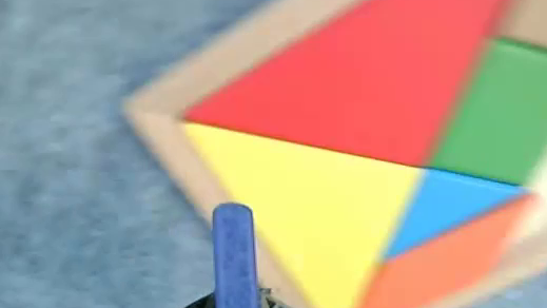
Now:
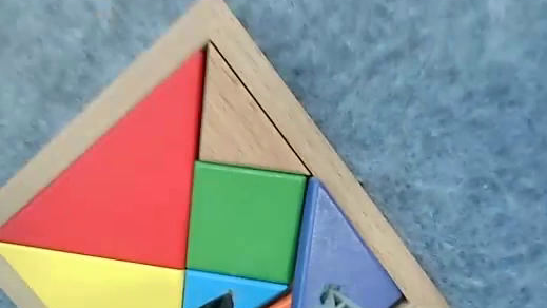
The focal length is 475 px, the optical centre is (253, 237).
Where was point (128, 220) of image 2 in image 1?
[373, 109]
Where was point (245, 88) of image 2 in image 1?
out of view
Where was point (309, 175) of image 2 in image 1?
out of view
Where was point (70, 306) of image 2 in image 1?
[268, 206]
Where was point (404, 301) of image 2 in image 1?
out of view
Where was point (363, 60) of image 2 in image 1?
out of view
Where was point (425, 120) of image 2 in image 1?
out of view
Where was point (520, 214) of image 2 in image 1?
out of view
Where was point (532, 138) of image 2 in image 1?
out of view
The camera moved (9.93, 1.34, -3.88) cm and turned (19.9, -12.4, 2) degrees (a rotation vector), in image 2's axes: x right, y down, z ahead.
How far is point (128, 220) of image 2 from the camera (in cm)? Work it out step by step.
In image 1: (373, 109)
Lens distortion: small
Corrected for the turn = (373, 109) rotated by (-19.9, 12.4, -2) degrees = (483, 268)
Shift in x = 483 − 128 = 355 px
Pixels from centre = 483 − 253 = 230 px
Depth = (focal length × move right − pixels from centre × move ahead) / shift = (475 × 9.93 − 230 × (-3.88)) / 355 = (4716.75 − (-892.4)) / 355 = 5609.15 / 355 = 15.8 cm
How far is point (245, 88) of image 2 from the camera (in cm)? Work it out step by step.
In image 1: out of view, so can't triangulate
Depth by eye ≈ 14.5 cm
